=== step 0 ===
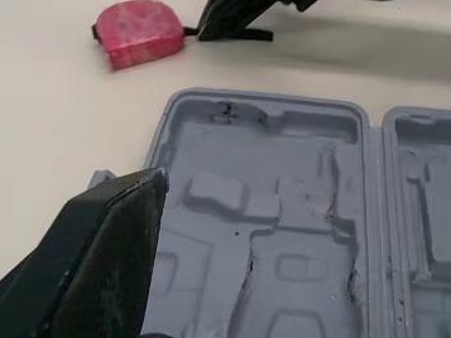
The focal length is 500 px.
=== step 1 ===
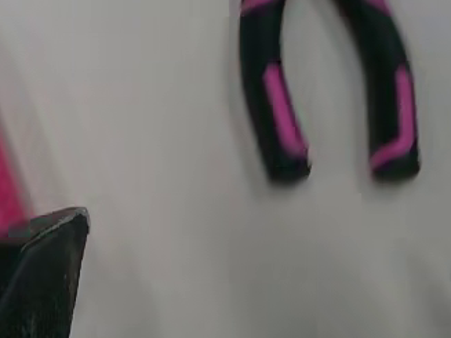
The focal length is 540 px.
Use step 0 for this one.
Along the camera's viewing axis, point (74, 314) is 2.6 inches out.
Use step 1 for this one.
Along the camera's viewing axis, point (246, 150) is 6.3 inches out.
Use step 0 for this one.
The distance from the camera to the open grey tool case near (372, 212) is 9.5 inches.
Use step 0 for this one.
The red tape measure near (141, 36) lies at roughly 13.5 inches from the camera.
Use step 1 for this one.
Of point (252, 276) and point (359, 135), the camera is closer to point (252, 276).
